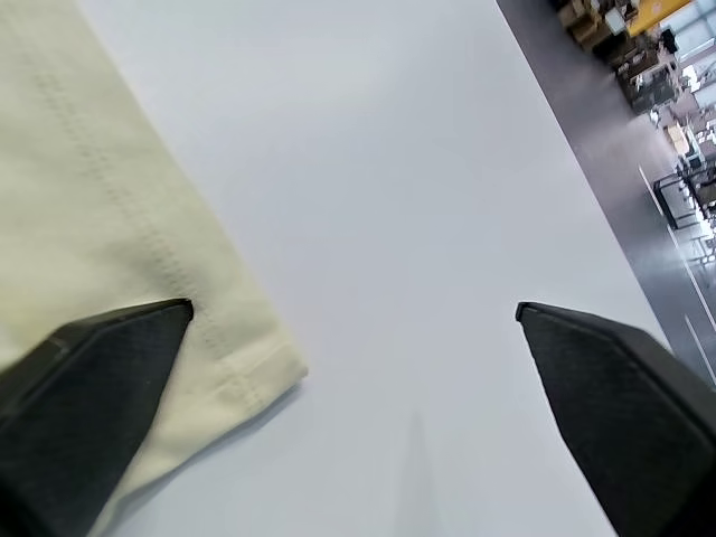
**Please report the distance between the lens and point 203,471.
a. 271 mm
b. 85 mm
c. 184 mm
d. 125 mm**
b

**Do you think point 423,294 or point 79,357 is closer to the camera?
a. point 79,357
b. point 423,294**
a

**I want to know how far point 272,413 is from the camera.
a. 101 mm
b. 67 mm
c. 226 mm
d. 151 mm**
a

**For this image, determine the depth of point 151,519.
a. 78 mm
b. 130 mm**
a

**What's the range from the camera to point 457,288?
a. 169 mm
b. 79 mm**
a

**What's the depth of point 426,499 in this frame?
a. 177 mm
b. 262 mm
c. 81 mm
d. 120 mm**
d

